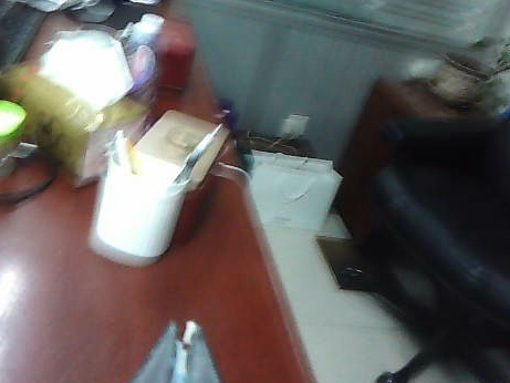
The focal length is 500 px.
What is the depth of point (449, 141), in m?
1.488
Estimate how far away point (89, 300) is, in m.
0.486
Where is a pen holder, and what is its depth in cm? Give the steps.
Location: (137, 209)
Edge pixels: (96, 203), (172, 230)
Apparent size = √((172 - 96)² + (230 - 203)²) = 81 px
Actual size ≈ 8.8 cm
Depth = focal length × actual size / apparent size = 500 × 8.8 / 81 = 54.3 cm
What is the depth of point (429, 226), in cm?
126.8
